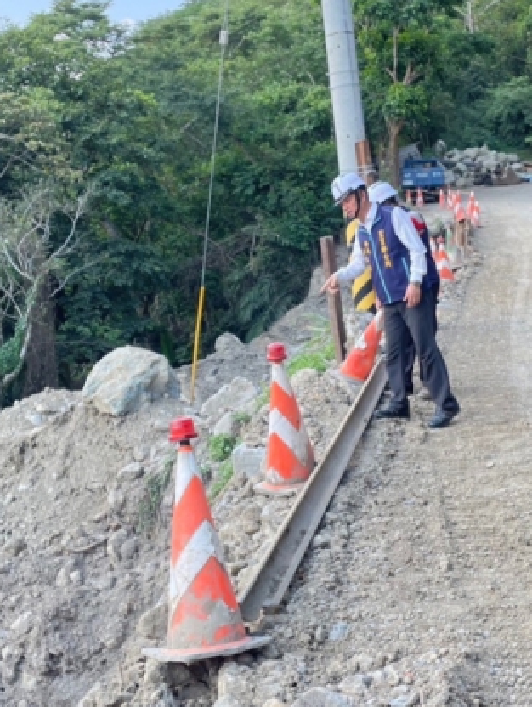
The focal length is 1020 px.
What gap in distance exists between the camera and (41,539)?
797cm

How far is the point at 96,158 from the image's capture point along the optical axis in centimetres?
2406

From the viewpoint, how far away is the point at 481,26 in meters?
57.8

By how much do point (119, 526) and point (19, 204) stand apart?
13.4 meters

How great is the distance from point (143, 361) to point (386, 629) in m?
5.82

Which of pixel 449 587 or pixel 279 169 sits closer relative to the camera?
pixel 449 587

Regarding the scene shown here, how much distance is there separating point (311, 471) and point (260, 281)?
74.2 feet

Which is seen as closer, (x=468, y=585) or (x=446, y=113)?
(x=468, y=585)

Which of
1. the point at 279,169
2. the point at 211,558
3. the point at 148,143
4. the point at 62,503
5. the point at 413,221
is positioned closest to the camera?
the point at 211,558

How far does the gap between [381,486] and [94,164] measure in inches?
758

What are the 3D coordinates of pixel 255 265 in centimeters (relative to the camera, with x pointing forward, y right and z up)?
(2885, -29, 247)

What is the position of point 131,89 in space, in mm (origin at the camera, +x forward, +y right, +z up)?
(26184, -3445, 6784)

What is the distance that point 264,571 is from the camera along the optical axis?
4.83 m

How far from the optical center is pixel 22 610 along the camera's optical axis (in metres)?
6.89

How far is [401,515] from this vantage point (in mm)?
5638

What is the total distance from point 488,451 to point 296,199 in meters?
23.1

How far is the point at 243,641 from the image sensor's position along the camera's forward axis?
13.6 ft

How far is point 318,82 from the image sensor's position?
117 feet

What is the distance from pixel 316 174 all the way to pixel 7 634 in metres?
24.7

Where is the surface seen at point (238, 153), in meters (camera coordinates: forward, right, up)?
(30.36, -0.81, 5.94)

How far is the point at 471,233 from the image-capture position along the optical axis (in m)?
21.8

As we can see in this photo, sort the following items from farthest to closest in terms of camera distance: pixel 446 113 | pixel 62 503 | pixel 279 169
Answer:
pixel 446 113 → pixel 279 169 → pixel 62 503

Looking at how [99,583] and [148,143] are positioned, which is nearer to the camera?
[99,583]
